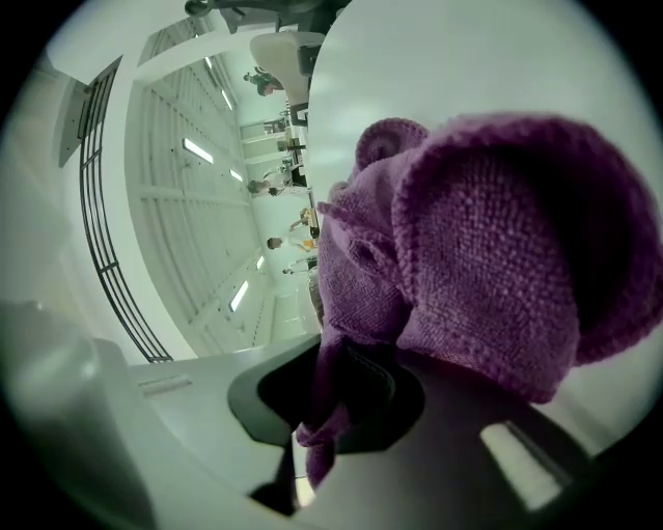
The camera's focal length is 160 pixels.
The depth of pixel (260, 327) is 497.7 cm.
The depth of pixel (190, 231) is 235.4 cm.
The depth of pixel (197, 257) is 250.8 cm.
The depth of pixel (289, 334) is 470.0 cm.
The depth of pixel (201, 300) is 239.2 cm.
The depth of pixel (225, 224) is 408.0 cm.
